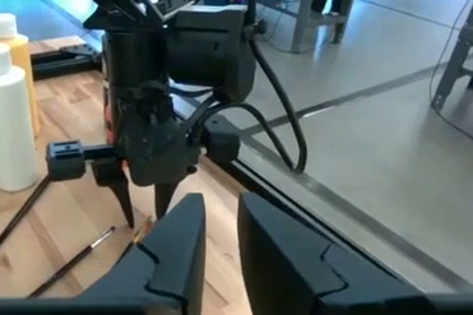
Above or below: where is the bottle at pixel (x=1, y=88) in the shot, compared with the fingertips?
Above
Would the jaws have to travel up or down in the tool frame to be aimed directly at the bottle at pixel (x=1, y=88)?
Down
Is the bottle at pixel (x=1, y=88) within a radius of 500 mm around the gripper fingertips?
Yep
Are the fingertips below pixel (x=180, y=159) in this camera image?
Yep
